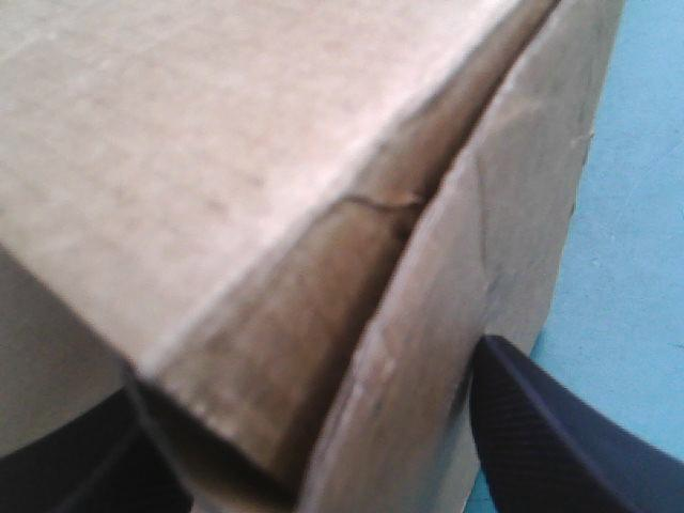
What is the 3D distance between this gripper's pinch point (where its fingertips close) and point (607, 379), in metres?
0.14

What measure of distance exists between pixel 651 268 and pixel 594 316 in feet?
0.11

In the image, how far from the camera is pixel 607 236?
0.25 metres

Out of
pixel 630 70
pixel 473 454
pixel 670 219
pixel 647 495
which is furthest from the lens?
pixel 630 70

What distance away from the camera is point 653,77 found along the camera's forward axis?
0.951 feet

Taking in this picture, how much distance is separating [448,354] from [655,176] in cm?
21.1

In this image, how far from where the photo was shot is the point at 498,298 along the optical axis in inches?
4.87

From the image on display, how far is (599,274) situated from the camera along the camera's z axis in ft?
0.79

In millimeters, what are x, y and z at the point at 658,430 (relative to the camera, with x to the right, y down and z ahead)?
(120, 75, 201)

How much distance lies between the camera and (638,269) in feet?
0.78

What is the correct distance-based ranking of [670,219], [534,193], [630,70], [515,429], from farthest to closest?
[630,70], [670,219], [534,193], [515,429]

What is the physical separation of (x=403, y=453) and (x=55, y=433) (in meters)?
0.06

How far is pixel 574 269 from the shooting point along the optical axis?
0.798ft

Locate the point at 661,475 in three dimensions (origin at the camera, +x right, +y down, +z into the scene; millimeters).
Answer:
(41, 32, 69)

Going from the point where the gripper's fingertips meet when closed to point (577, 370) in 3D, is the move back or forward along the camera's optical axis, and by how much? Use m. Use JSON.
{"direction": "forward", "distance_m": 0.097}

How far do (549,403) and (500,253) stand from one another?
0.108ft

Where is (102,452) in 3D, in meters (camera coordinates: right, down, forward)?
(-0.032, 0.030, 0.072)

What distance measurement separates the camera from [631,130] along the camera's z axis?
0.905 feet

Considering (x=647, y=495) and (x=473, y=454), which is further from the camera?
(x=473, y=454)

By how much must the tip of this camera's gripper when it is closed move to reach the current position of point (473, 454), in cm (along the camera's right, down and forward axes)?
(4.3, 4.2, 5.4)

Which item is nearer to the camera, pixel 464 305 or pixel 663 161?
pixel 464 305

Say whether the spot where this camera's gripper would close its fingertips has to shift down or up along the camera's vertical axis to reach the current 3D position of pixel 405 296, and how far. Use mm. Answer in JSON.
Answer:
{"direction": "up", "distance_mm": 23}

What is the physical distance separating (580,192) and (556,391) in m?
0.20

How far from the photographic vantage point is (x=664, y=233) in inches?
9.56

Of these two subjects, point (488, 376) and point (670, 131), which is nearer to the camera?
point (488, 376)

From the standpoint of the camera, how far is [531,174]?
0.365 feet
